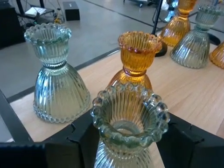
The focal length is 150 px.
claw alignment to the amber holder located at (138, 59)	Right: 1.2 cm / up: 3.2 cm
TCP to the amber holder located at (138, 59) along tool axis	3.0 cm
